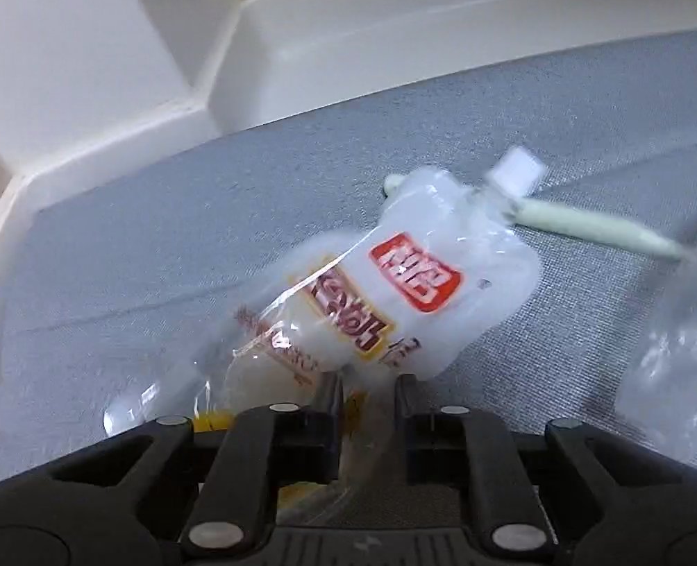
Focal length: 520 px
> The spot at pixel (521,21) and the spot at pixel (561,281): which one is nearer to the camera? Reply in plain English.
The spot at pixel (561,281) is closer.
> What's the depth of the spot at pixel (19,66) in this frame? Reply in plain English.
Looks like 229mm.
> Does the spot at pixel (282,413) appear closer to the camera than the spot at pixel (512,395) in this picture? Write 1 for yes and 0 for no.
1
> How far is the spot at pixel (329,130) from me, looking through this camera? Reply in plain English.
About 252mm from the camera.
